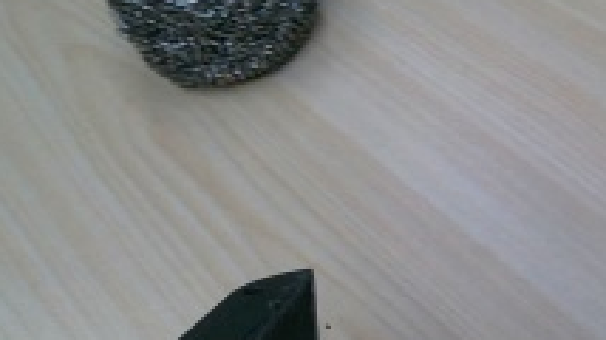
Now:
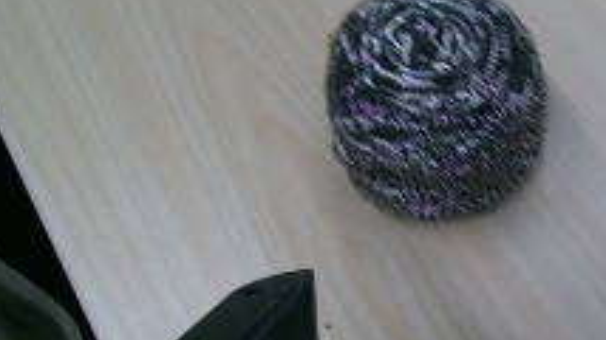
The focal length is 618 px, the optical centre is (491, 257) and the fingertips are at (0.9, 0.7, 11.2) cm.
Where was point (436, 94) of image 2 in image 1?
out of view
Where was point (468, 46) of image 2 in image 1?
out of view
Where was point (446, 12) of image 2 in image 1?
out of view
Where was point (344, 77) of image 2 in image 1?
out of view
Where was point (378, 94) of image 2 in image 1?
out of view
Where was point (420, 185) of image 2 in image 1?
[194, 33]
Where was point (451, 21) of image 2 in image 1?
out of view
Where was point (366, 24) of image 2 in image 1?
out of view
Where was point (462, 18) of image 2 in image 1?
out of view
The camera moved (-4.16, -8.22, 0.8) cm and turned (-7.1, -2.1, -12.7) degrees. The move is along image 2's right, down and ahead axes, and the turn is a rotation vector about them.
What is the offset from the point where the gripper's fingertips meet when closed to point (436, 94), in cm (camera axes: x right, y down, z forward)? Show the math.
In image 1: out of view, so can't triangulate
Depth ≈ 14.9 cm
Right of the camera = (x - centre x) * depth / focal length = (436 - 491) * 14.9 / 618 = -1.3 cm
Down from the camera = (y - centre y) * depth / focal length = (94 - 257) * 14.9 / 618 = -3.9 cm
From the fingertips = (right, down, depth) - fingertips = (-1.3, -3.9, 14.9) - (0.9, 0.7, 11.2) = (-2.2, -4.6, 3.7) cm
Between the fingers? no
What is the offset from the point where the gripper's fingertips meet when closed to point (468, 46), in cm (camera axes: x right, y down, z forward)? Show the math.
In image 1: out of view, so can't triangulate
Depth ≈ 15.5 cm
Right of the camera = (x - centre x) * depth / focal length = (468 - 491) * 15.5 / 618 = -0.6 cm
Down from the camera = (y - centre y) * depth / focal length = (46 - 257) * 15.5 / 618 = -5.3 cm
From the fingertips = (right, down, depth) - fingertips = (-0.6, -5.3, 15.5) - (0.9, 0.7, 11.2) = (-1.5, -6.0, 4.3) cm
Between the fingers? no
